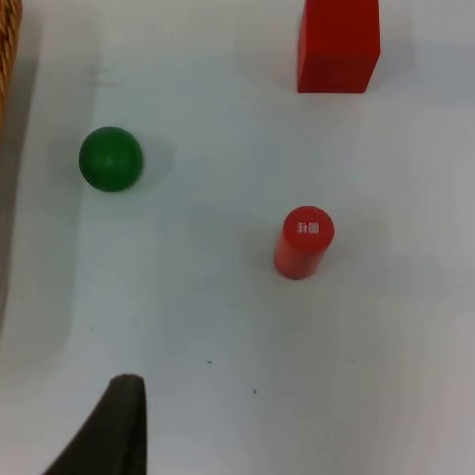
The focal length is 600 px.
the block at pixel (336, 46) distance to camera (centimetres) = 39.4
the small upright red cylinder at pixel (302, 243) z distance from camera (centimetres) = 33.9
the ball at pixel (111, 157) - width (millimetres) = 44
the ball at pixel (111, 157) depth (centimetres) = 39.6
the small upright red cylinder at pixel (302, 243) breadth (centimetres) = 2.7
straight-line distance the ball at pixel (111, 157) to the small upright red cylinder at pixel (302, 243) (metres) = 0.139
